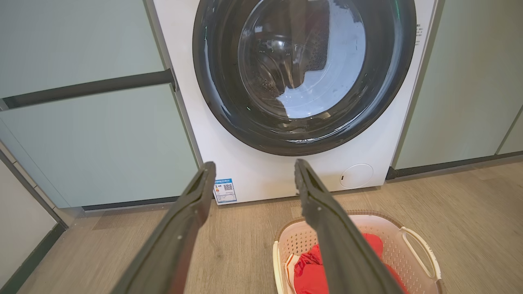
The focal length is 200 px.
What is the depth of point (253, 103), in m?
0.52
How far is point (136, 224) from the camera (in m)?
0.72
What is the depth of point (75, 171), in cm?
61.1
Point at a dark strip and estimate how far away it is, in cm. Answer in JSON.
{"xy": [158, 78], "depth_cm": 47.3}
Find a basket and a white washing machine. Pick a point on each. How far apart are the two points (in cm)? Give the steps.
Basket: pixel (296, 239), depth: about 49.5 cm
White washing machine: pixel (296, 68), depth: about 50.2 cm
Gap across the image: about 42.6 cm
Depth gap = 50.2 - 49.5 = 0.7 cm
Distance = sqrt(gap across the image^2 + depth gap^2) = sqrt(42.6^2 + 0.7^2) = 42.6 cm
